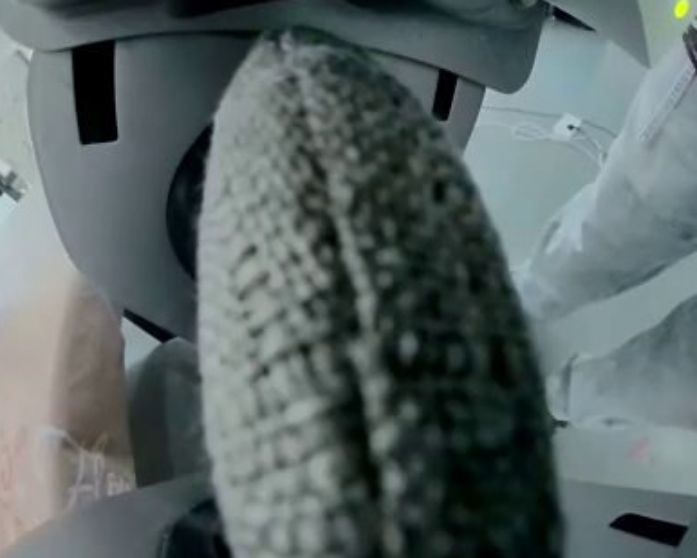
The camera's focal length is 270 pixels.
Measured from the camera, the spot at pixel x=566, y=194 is 100.6 cm away.
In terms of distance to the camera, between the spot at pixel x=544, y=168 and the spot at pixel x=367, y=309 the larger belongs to the spot at pixel x=544, y=168.
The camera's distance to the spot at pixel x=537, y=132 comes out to 113.6 cm.
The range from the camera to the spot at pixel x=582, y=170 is 99.7 cm.
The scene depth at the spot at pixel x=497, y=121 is 121.2 cm.
